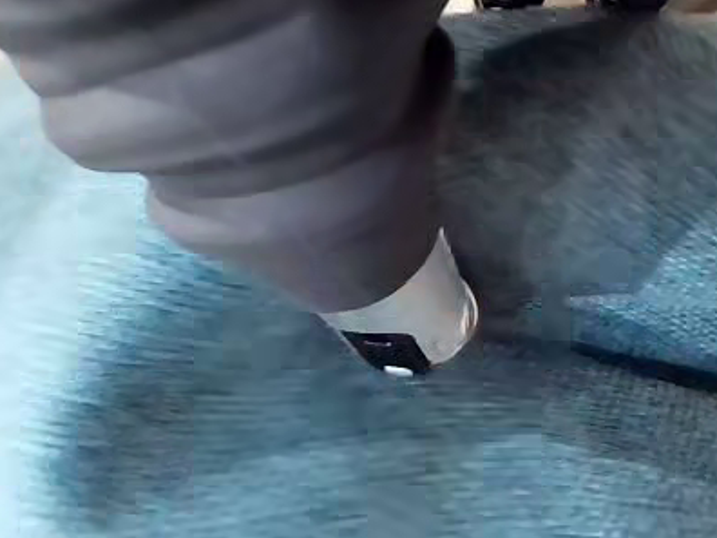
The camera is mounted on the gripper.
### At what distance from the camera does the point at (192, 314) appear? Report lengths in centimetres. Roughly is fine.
~9 centimetres

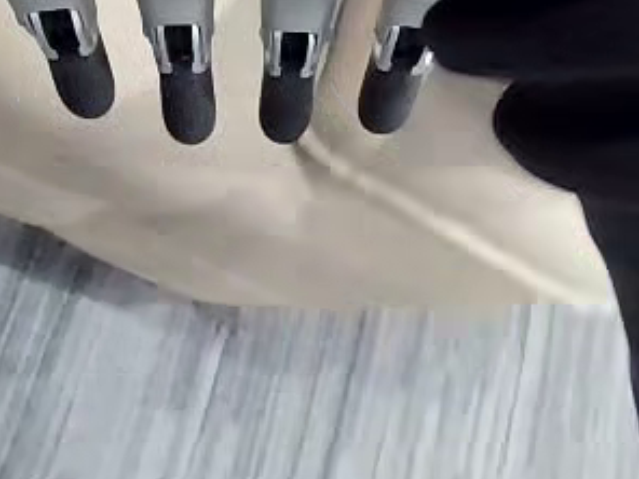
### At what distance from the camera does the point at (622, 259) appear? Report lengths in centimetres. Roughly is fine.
~8 centimetres

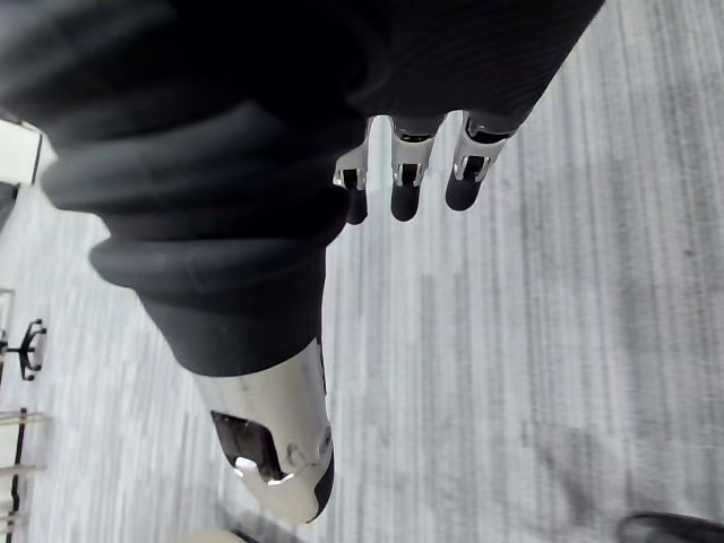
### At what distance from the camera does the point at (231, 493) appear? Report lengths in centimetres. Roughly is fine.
~96 centimetres

